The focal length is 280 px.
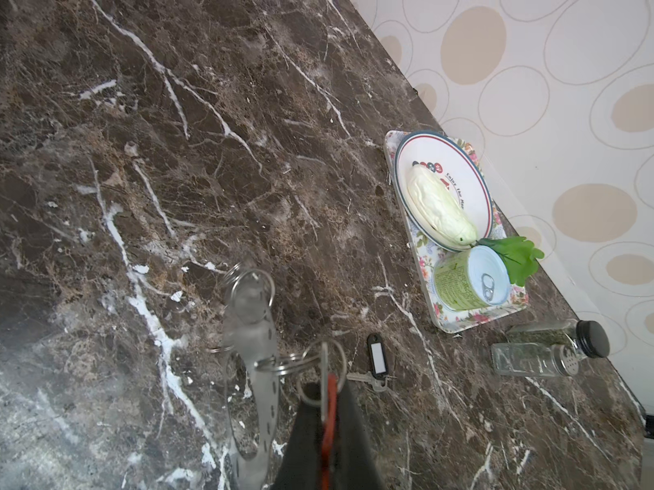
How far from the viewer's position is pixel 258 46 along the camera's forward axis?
39.4cm

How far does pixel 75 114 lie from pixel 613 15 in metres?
0.640

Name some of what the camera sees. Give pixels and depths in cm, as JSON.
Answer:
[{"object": "table", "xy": [148, 169], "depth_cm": 28.3}, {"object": "black key", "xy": [376, 358], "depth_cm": 32.0}, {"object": "red key", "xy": [328, 417], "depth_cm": 8.0}]

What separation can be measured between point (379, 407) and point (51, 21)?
52.3 cm

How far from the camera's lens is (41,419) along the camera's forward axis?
202mm

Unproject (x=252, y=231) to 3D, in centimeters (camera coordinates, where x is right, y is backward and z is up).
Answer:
(-8.3, -30.8, 1.4)

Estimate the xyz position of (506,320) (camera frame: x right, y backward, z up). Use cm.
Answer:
(28.7, -43.7, -11.2)

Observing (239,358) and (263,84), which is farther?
(263,84)

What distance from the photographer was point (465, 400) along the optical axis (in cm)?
35.8

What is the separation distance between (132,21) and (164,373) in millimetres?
374

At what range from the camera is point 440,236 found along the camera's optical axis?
387 mm

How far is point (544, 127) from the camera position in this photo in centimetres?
45.1

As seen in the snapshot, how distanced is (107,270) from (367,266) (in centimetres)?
27.3

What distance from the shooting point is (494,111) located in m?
0.487

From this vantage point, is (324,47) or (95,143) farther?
(324,47)

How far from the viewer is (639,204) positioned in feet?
1.370

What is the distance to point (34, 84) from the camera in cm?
26.3

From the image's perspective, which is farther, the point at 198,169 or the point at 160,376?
the point at 198,169
